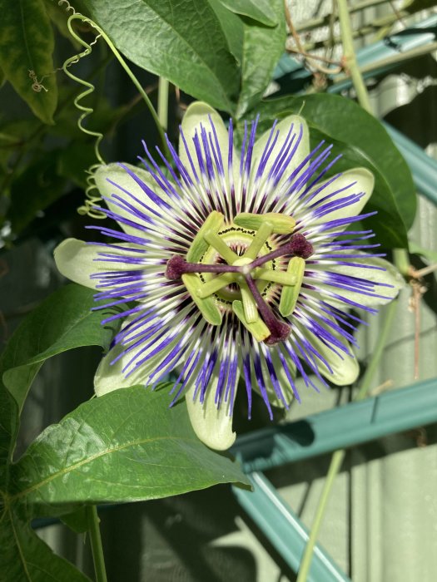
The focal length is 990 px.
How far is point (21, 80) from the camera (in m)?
0.242
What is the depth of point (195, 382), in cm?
23.1
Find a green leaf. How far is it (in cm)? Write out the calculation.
Pixel: (119, 453)
Edge pixels: (12, 466), (237, 465)
Size in the image = √((237 - 12)² + (466 - 465)²) = 225 px
Real size ≈ 4.8 cm
Depth = focal length × real size / size in the image = 990 × 4.8 / 225 = 21.1 cm
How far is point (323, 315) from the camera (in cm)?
23.4
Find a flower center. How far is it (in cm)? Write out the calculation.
Pixel: (244, 270)
Edge pixels: (174, 255), (299, 288)
Size in the image = √((299 - 174)² + (288 - 255)²) = 129 px
Real size ≈ 2.9 cm
Depth = focal length × real size / size in the image = 990 × 2.9 / 129 = 22.3 cm
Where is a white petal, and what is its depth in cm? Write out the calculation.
Pixel: (87, 261)
Edge pixels: (55, 259), (142, 267)
Size in the image = √((142 - 55)² + (267 - 259)²) = 87 px
Real size ≈ 2.0 cm
Depth = focal length × real size / size in the image = 990 × 2.0 / 87 = 22.8 cm
